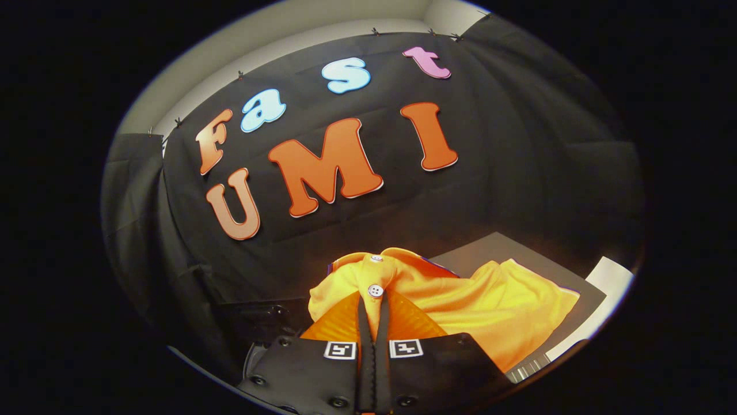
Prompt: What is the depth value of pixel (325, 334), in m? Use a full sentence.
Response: Relative to the camera, pixel (325, 334) sits at a depth of 0.076 m.

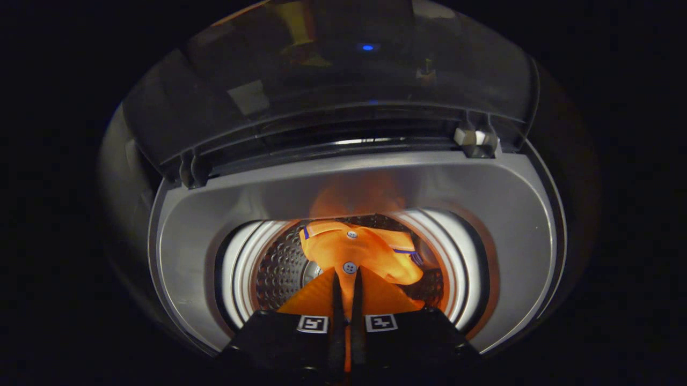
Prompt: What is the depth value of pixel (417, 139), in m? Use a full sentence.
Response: Relative to the camera, pixel (417, 139) sits at a depth of 0.113 m.

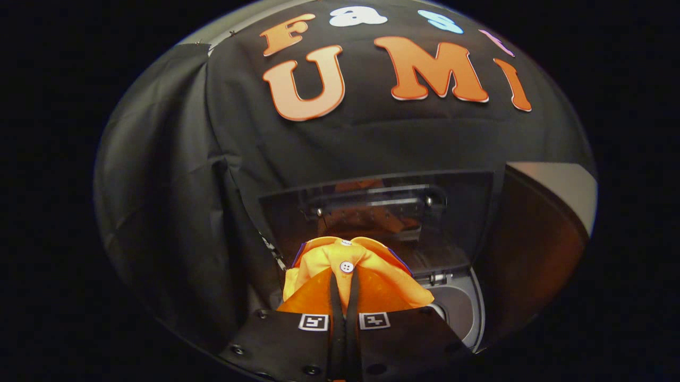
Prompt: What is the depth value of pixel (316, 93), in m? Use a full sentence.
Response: Relative to the camera, pixel (316, 93) sits at a depth of 0.529 m.

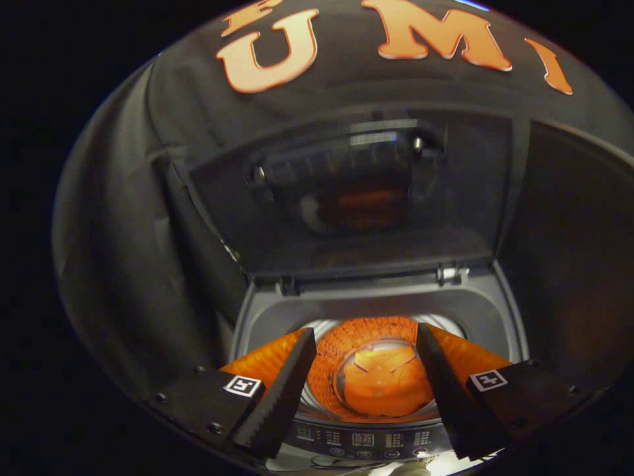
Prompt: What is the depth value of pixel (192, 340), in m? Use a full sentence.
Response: Relative to the camera, pixel (192, 340) sits at a depth of 0.544 m.

